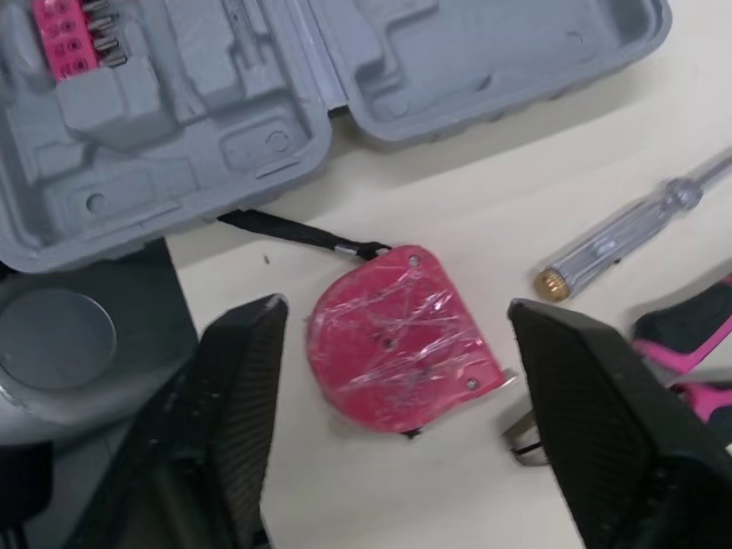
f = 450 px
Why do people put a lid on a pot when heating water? A lid keeps the heat in, so the water boils sooner.
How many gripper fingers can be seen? Two gripper fingers can be seen.
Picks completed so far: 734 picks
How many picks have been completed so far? 734 picks
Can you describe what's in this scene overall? A white surface holds an open grey plastic tool case with a pink strip of bits in it, along with a pink tape measure on a black strap. To the right are a screwdriver with a clear handle and a tool with pink and black handles. Two black gripper fingers reach in from the bottom of the view.
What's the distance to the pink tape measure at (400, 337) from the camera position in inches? 6 inches
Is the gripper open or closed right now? The gripper is open, with a wide gap between its two black fingers.
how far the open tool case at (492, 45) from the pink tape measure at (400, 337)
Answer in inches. 5 inches
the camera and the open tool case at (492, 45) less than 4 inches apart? no
